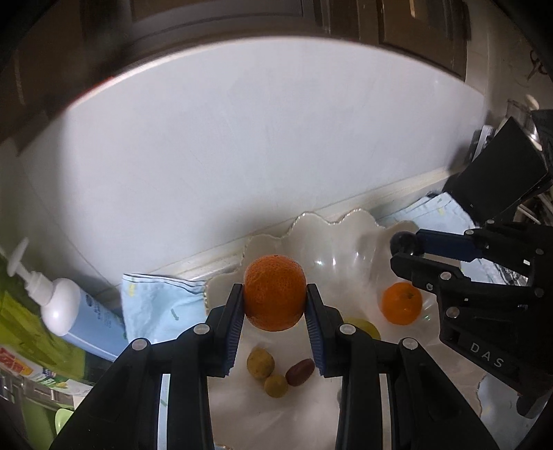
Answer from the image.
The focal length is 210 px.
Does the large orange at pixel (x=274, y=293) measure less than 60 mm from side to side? yes
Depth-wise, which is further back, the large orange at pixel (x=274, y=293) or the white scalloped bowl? the white scalloped bowl
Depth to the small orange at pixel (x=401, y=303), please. 177 mm
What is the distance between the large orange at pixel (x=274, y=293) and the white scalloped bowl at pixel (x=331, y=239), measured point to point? 146 mm
